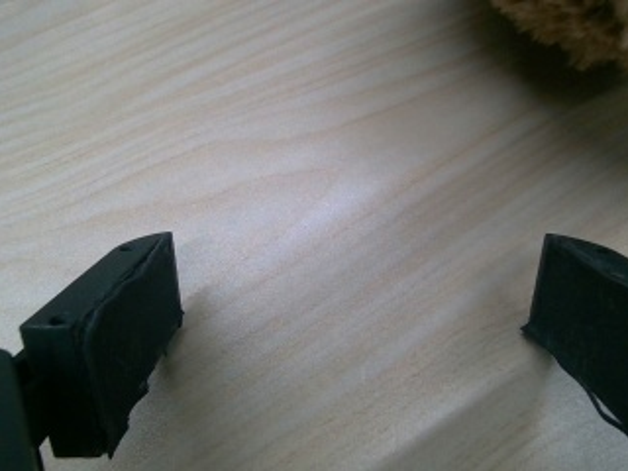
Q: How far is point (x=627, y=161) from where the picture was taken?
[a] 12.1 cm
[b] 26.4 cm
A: [a] 12.1 cm
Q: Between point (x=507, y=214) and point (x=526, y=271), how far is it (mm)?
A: 17 mm
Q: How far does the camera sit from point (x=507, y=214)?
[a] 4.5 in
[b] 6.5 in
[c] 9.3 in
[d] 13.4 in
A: [a] 4.5 in
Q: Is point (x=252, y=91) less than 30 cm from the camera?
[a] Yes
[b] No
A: [a] Yes
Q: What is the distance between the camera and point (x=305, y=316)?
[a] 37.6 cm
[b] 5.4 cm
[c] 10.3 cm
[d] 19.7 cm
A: [c] 10.3 cm
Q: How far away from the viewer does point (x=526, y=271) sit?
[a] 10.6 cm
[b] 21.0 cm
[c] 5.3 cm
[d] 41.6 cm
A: [a] 10.6 cm
